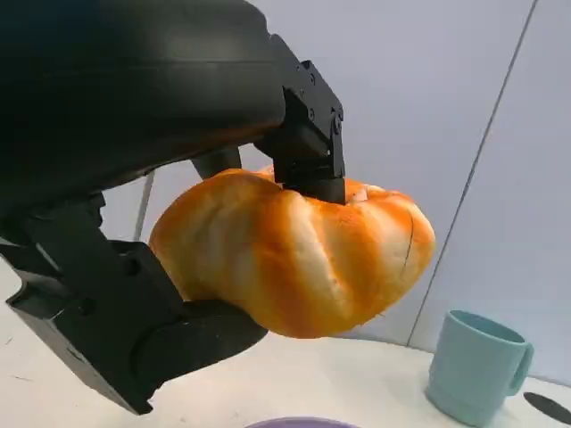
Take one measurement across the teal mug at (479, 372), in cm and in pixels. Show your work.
Real span ≈ 9.6 cm
Edge pixels: (434, 357), (521, 386)
Span in the image = sqrt((521 - 434)^2 + (386 - 357)^2) = 92 px
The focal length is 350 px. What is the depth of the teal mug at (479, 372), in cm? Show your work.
Depth = focal length * real span / span in the image = 350 * 9.6 / 92 = 36.5 cm
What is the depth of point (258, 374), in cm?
35.3
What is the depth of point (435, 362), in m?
0.390
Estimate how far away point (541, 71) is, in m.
0.431
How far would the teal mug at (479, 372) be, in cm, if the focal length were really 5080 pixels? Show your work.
Depth = focal length * real span / span in the image = 5080 * 9.6 / 92 = 530.1 cm
